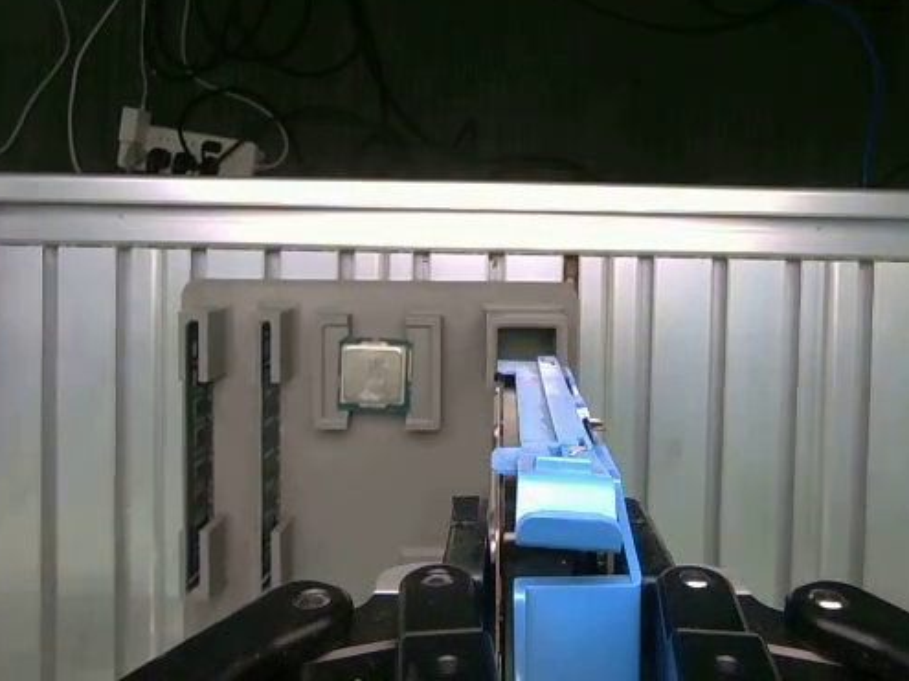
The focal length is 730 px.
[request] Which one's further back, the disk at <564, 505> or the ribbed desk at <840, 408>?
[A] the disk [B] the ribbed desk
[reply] B
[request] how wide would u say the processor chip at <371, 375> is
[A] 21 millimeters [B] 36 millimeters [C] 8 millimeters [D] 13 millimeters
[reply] B
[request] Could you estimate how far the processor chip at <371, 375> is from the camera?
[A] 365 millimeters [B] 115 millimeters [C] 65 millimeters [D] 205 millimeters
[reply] A
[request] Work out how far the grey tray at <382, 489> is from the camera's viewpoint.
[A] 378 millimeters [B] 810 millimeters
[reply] A
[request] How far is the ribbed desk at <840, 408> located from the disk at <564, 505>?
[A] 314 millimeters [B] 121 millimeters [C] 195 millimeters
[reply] A
